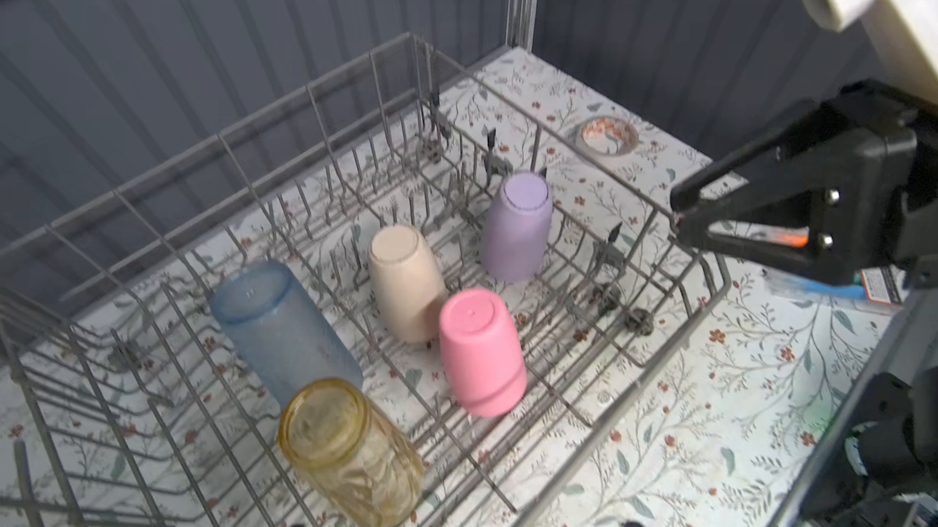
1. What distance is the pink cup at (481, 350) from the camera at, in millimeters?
Looks like 333 millimeters.
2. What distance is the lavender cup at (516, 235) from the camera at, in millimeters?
Looks like 405 millimeters.
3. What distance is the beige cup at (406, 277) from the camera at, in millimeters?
Looks like 368 millimeters.
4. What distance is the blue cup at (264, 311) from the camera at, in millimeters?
Looks like 301 millimeters.
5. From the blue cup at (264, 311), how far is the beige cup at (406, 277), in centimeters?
About 12.2 centimeters, straight-line.
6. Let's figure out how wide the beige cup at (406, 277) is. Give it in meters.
roughly 0.066 meters
